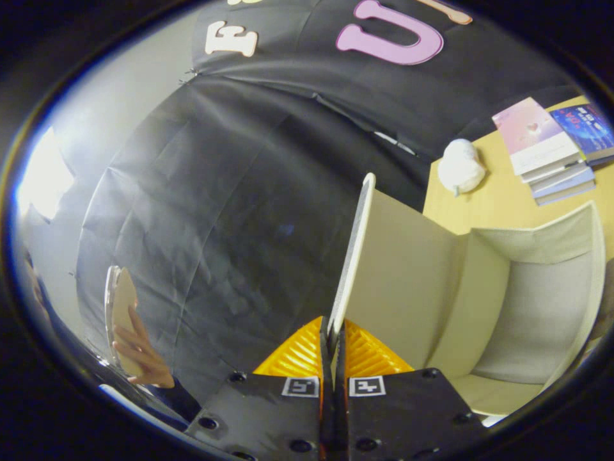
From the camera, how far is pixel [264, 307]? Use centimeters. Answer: around 64.4 cm
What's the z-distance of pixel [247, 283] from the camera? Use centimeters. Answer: around 64.7 cm
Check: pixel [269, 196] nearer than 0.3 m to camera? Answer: no
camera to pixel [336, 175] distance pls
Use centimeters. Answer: around 72.4 cm
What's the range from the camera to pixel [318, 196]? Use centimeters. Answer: around 71.2 cm
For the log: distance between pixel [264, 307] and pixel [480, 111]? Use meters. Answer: around 1.045 m
